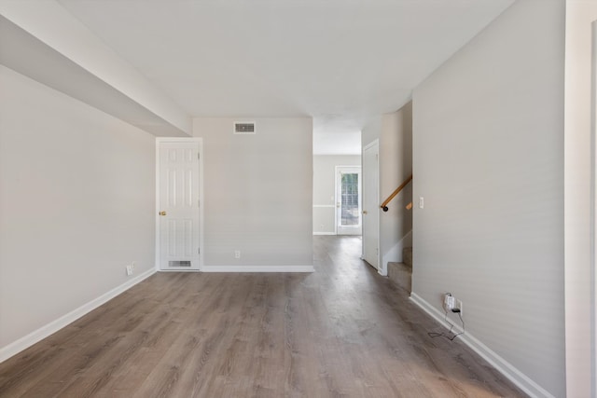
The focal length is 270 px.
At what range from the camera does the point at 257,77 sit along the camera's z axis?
2910 mm

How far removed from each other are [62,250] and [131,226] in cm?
114

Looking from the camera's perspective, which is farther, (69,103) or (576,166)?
(69,103)

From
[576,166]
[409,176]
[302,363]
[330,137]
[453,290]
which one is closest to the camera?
[576,166]

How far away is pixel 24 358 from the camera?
206 cm

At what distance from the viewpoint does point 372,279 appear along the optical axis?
4051 millimetres

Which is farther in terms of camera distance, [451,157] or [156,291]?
[156,291]

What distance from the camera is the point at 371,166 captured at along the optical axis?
4723 mm

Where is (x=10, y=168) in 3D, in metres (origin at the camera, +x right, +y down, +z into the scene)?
(-2.24, -0.24, 2.11)

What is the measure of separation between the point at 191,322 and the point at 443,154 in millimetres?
2953

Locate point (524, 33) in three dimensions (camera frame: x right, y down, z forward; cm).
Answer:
(143, -105, 172)

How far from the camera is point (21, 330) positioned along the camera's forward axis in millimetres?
2176

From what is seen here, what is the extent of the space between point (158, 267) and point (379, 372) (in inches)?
150

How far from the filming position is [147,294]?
3.44 meters

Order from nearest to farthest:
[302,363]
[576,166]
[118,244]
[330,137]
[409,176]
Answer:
1. [576,166]
2. [302,363]
3. [118,244]
4. [409,176]
5. [330,137]

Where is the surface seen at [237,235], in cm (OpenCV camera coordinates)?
(-100, 60, 445)

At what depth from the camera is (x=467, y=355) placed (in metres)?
2.10

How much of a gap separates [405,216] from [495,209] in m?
2.35

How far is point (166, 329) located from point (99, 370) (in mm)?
626

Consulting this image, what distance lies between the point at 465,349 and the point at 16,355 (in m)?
3.52

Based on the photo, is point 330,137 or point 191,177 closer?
point 191,177

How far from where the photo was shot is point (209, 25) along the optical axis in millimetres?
2043

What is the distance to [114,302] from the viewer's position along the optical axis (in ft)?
10.3
